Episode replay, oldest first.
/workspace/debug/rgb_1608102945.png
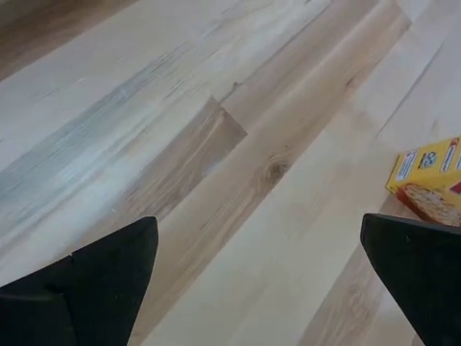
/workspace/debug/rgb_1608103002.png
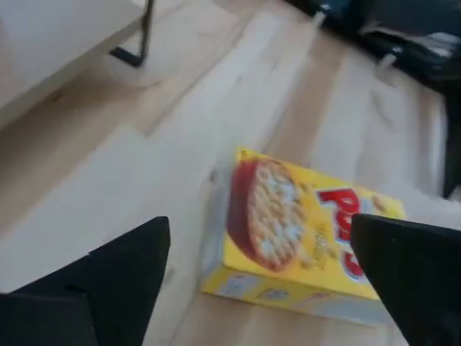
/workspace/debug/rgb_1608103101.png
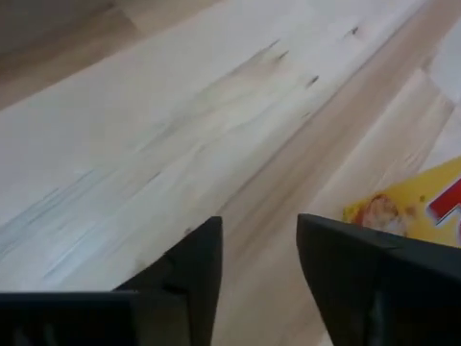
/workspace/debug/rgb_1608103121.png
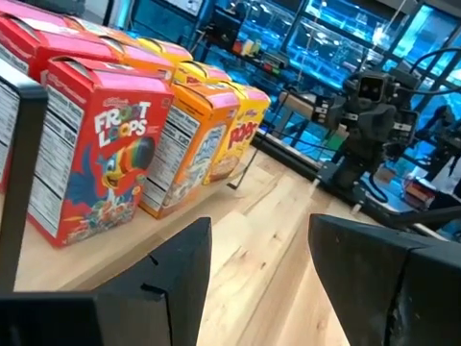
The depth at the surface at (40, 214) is 8 inches.
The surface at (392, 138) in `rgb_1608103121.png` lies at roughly 23 inches from the camera.
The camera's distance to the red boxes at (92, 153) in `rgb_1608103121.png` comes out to 7 inches.
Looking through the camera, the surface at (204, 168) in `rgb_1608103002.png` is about 8 inches away.
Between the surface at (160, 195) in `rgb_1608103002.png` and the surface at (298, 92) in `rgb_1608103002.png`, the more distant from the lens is the surface at (298, 92) in `rgb_1608103002.png`.
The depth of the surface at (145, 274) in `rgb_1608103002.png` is 3 inches.
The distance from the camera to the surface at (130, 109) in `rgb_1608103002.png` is 9 inches.
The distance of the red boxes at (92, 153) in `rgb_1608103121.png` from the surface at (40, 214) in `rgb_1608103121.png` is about 2 inches.
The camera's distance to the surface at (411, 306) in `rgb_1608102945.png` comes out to 3 inches.
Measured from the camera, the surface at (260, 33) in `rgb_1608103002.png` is 14 inches away.
